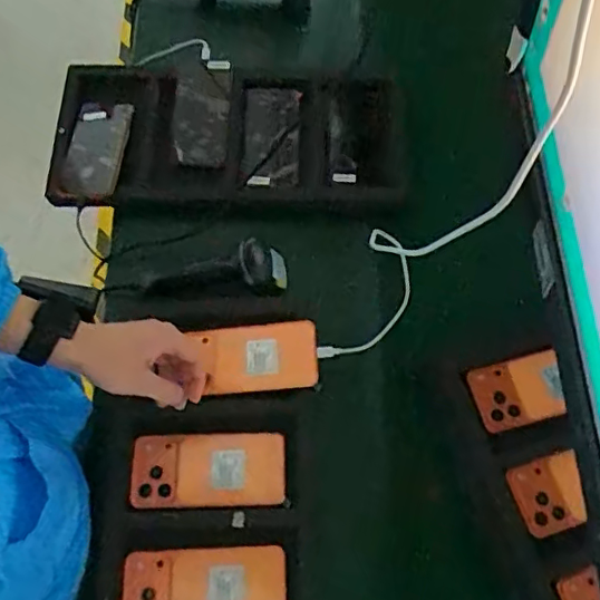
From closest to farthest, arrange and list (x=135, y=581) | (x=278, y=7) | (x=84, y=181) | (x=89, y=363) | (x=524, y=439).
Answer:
(x=89, y=363) < (x=135, y=581) < (x=524, y=439) < (x=84, y=181) < (x=278, y=7)

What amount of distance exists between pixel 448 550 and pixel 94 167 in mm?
662

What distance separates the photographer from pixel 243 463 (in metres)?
0.687

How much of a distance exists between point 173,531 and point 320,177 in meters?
0.510

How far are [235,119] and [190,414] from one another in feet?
1.431

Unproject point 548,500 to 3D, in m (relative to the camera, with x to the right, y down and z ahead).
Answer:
(0.272, 0.220, 0.688)

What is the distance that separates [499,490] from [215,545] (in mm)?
319

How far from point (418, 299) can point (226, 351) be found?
0.235 meters

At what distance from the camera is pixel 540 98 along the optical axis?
38.7 cm

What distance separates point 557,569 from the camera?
0.661 meters

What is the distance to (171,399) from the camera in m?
0.592

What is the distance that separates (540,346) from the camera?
0.736m

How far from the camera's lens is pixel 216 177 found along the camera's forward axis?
0.896 meters

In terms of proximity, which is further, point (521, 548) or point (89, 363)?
point (521, 548)

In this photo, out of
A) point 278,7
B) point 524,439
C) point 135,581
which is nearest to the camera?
point 135,581

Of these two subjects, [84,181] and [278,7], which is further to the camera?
[278,7]

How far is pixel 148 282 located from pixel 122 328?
24.6cm

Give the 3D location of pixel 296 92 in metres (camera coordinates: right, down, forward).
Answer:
(-0.006, -0.303, 0.912)

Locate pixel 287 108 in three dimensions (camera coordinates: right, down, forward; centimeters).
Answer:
(-1.9, -27.8, 91.0)

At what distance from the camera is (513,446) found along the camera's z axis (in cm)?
71.7

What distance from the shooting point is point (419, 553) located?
676mm

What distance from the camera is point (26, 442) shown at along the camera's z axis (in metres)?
0.529

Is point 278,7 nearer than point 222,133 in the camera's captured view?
No
